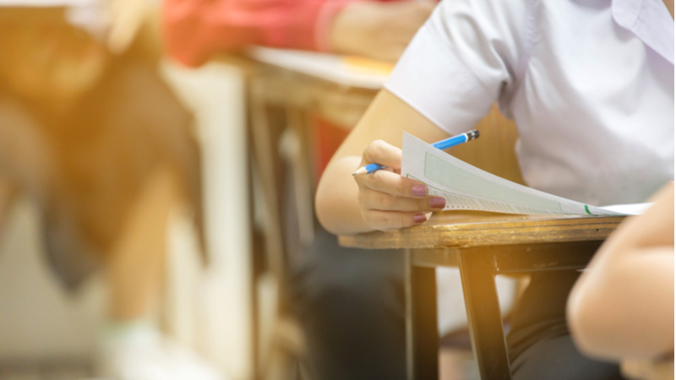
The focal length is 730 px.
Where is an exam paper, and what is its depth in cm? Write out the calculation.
Location: (487, 187)
Edge pixels: (401, 163), (641, 212)
Apparent span = sqrt((641 - 401)^2 + (212 - 163)^2) = 245 px
Actual span: about 25.1 cm
Distance from the camera = focal length * actual span / apparent span = 730 * 25.1 / 245 = 74.8 cm
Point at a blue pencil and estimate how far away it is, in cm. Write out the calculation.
Location: (437, 144)
Edge pixels: (352, 175), (477, 133)
Apparent span = sqrt((477 - 352)^2 + (175 - 133)^2) = 132 px
Actual span: about 15.1 cm
Distance from the camera = focal length * actual span / apparent span = 730 * 15.1 / 132 = 83.5 cm
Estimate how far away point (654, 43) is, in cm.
99.2
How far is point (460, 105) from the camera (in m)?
1.032
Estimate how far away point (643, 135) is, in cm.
98.5
